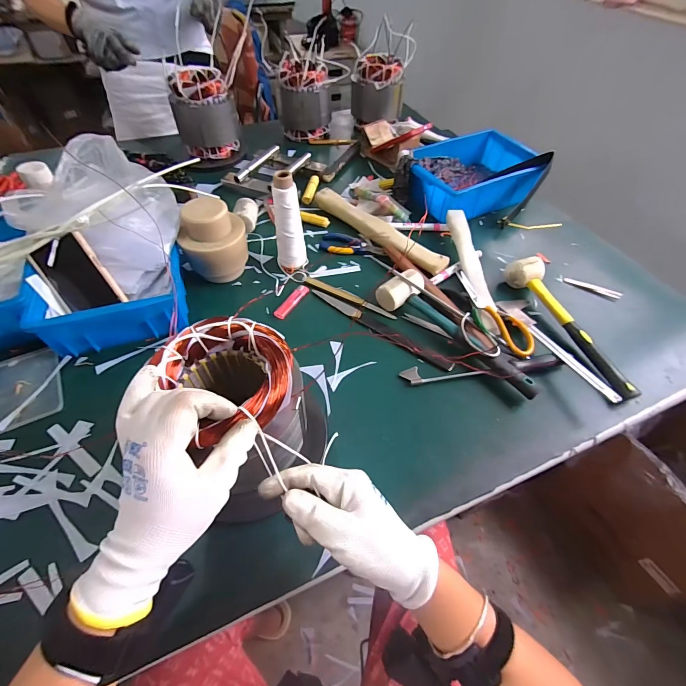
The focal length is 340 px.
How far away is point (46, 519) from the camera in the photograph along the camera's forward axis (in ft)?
1.269

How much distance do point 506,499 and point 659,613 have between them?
46.0 cm

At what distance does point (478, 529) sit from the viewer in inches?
42.59

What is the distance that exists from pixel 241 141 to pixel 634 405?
3.529 ft

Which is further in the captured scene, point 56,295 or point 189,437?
point 56,295

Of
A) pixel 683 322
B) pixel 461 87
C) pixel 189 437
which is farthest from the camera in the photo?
pixel 461 87

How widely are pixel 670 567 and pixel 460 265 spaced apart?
0.903m

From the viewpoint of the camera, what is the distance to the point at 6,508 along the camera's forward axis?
0.394 meters

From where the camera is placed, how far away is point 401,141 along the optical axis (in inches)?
33.15

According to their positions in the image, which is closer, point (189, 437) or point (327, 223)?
point (189, 437)

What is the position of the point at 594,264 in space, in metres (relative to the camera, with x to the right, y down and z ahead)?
(0.504, -0.157, 0.687)

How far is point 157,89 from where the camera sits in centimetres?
100.1

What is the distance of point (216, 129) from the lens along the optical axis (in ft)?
2.865

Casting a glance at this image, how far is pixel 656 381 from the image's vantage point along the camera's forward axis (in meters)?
0.541

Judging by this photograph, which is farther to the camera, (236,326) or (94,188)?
(94,188)

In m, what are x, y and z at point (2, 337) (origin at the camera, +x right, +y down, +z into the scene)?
(-0.499, -0.008, 0.501)

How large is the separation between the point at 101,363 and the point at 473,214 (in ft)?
2.509

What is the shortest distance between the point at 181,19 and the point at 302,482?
1.116 meters

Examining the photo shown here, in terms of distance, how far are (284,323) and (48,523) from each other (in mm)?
381

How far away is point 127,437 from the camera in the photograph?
0.867 ft

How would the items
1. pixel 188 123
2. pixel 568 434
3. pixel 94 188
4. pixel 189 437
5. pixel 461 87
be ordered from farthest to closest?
1. pixel 461 87
2. pixel 188 123
3. pixel 94 188
4. pixel 568 434
5. pixel 189 437

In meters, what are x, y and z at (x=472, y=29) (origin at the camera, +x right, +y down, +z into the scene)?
(0.555, -1.339, 1.462)

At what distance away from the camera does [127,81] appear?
0.967 m
